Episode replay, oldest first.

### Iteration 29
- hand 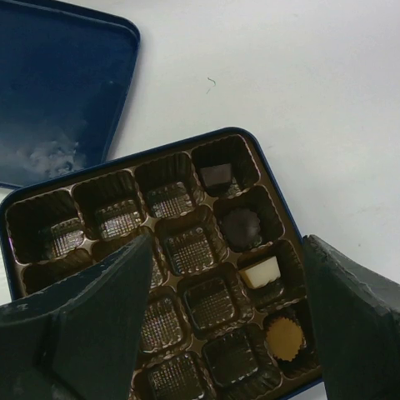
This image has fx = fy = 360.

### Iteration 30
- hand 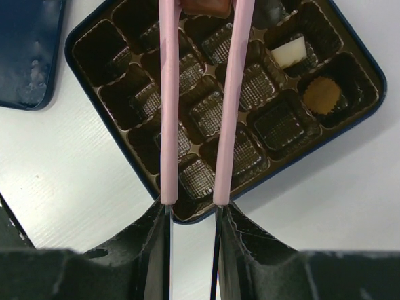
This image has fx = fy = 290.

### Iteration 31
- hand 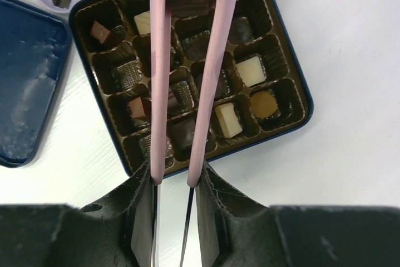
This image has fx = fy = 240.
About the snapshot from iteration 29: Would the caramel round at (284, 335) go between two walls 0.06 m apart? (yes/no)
yes
